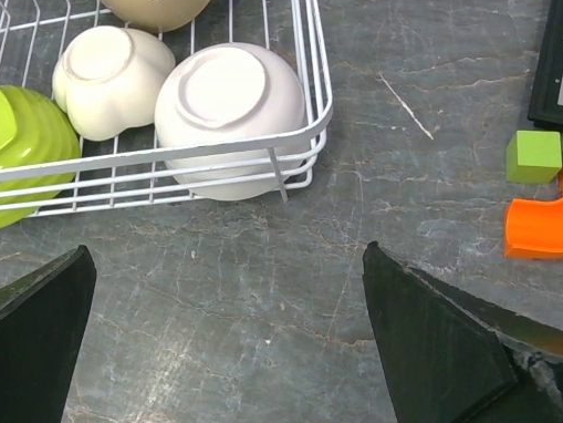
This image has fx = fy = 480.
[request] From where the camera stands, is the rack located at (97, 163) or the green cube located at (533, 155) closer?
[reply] the rack
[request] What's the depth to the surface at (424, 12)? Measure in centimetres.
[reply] roughly 39.1 cm
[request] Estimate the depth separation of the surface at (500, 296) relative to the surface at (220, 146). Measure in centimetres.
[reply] roughly 6.8 cm
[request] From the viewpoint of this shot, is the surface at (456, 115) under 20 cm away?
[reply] no
